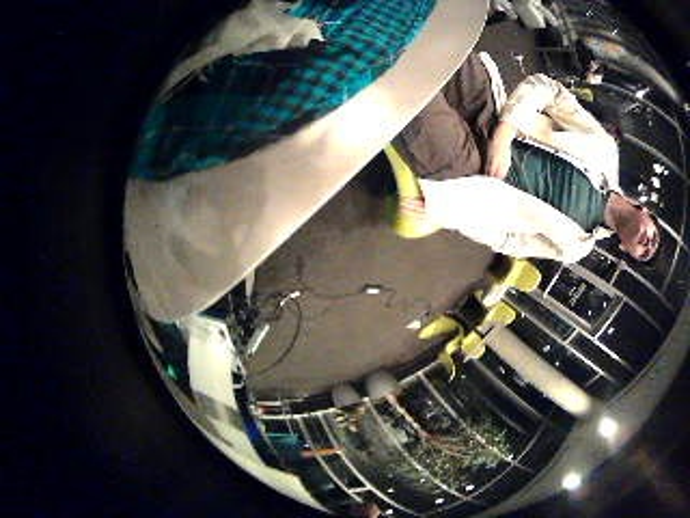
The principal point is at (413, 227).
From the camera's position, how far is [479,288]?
8.833 ft

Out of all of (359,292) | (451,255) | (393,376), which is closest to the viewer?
(359,292)

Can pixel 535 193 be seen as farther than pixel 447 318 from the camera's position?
No

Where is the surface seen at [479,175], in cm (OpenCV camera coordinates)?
(17.9, -14.3, 41.1)

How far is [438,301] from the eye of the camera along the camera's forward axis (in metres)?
1.975

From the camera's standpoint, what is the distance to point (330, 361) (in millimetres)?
1358

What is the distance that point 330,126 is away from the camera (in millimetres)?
93

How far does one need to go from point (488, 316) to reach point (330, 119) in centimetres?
305.2

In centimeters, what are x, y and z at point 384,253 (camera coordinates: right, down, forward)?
(-20.9, 18.1, 113.9)

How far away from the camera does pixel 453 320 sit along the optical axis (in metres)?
2.167

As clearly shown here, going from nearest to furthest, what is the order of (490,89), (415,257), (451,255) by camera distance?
1. (490,89)
2. (415,257)
3. (451,255)

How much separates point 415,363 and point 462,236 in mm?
2940

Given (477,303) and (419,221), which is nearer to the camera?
(419,221)

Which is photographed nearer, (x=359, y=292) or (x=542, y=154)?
(x=542, y=154)

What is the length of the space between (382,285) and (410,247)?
0.400 metres

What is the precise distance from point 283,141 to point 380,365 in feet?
9.830

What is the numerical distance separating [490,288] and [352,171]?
356.9 centimetres

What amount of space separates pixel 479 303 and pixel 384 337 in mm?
1670

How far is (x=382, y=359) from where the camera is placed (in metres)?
1.952

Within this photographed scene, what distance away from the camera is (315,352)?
1180mm

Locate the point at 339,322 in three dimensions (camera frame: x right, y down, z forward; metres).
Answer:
(-0.634, 0.803, 1.181)

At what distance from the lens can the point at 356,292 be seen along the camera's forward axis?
3.769 ft

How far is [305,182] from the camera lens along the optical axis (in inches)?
3.91
